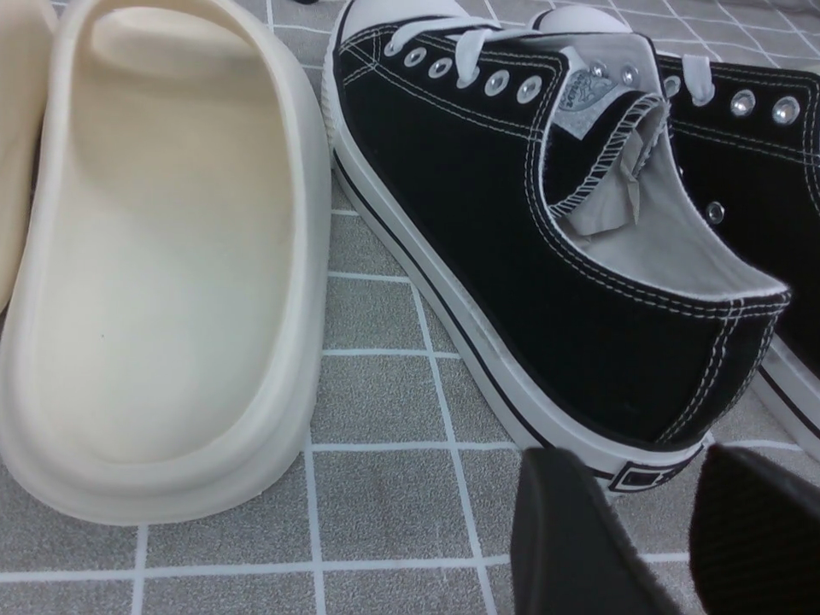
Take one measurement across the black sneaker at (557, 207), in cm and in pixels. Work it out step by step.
Real span ~ 11.0 cm
Endpoints: (425, 297), (665, 134)
Apparent span = sqrt((665 - 425)**2 + (297 - 134)**2) = 290 px
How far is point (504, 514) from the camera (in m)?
0.269
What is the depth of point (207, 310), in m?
0.288
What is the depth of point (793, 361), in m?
0.312
